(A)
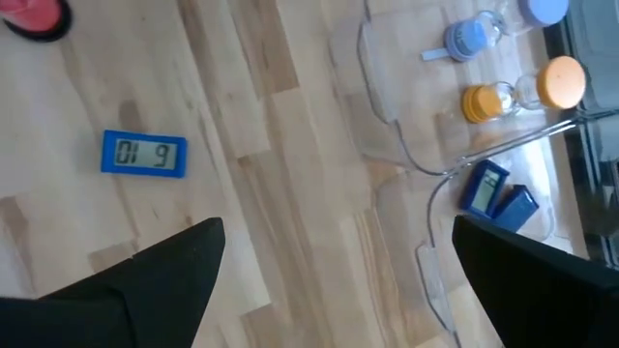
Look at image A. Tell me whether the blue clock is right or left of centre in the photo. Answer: Left
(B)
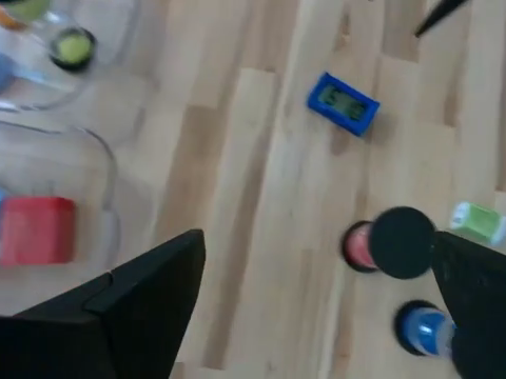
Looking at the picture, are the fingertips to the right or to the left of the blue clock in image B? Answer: Left
